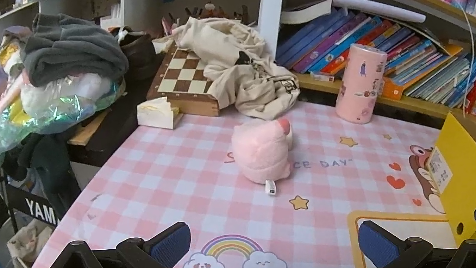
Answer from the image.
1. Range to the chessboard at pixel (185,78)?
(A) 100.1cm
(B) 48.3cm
B
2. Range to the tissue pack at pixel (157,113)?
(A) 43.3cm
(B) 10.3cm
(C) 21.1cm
A
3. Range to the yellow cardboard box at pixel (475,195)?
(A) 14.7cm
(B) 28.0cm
B
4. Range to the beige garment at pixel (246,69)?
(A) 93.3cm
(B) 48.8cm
B
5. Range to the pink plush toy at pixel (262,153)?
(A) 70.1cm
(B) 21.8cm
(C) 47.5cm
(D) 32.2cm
D
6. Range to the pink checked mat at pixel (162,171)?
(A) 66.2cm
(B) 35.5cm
B
